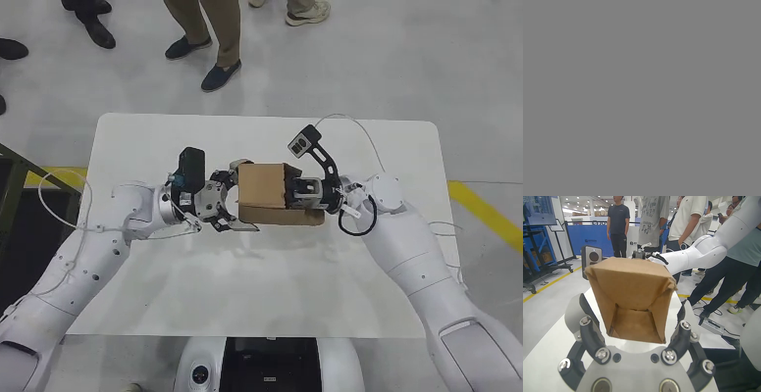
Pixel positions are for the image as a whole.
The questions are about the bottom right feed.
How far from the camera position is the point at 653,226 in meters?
1.125

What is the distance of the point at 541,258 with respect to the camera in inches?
71.31

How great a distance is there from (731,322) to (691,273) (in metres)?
1.848

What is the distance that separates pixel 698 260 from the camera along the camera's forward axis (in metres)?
0.320

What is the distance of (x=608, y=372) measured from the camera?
2.00 inches

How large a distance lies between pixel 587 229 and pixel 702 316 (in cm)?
355.9

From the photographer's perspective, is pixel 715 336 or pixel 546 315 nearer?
pixel 715 336

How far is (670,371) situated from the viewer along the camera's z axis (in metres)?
0.052

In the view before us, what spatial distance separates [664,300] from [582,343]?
0.270 feet

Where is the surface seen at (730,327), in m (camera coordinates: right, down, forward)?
(1.287, 0.437, 1.114)

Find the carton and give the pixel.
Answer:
[630,300]

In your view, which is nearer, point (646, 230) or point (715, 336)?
point (715, 336)

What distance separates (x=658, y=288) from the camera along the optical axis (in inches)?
2.88

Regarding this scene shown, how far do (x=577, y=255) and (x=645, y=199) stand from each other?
293.6cm

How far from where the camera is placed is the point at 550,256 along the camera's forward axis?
222.2cm

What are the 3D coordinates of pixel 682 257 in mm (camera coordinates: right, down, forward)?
(160, -133, 303)

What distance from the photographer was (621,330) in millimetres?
105

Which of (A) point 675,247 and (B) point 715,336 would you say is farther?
(A) point 675,247
